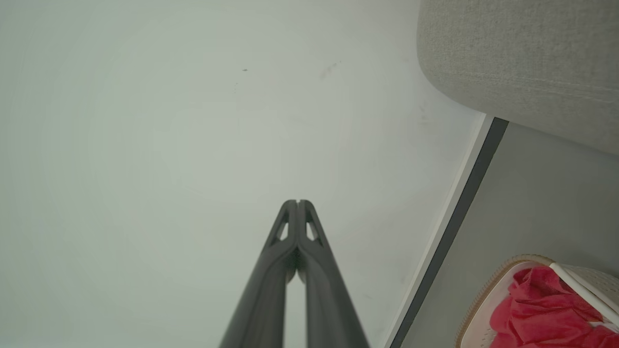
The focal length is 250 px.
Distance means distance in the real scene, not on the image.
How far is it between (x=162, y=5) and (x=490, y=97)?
541mm

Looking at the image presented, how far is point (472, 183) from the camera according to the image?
0.636 m

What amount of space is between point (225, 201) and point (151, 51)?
345 mm

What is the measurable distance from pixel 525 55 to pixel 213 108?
0.499 meters

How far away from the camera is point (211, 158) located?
1.850 feet

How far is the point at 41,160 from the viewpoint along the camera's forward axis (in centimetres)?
51.4

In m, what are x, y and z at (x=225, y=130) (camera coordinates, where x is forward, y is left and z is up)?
(0.544, 0.186, 0.095)

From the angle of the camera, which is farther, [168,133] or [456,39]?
[168,133]

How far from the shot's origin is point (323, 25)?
48.8 centimetres

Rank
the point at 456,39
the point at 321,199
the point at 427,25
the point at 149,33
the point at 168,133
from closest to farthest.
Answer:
1. the point at 456,39
2. the point at 427,25
3. the point at 149,33
4. the point at 168,133
5. the point at 321,199

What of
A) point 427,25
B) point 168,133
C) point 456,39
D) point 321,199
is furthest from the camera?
point 321,199

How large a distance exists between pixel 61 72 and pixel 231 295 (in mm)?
677

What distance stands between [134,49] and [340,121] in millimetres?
430

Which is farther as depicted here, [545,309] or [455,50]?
[545,309]

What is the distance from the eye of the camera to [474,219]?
0.648m

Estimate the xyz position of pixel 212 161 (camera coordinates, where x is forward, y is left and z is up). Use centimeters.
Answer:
(56.7, 22.5, 3.0)

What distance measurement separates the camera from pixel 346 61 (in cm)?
51.6

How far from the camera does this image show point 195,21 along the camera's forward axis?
0.465m

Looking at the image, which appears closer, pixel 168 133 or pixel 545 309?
pixel 545 309

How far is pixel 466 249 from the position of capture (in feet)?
2.171

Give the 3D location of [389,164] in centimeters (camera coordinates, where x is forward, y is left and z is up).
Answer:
(60.7, -19.1, 2.4)

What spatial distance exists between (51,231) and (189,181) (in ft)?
1.330

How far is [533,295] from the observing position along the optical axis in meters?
0.351
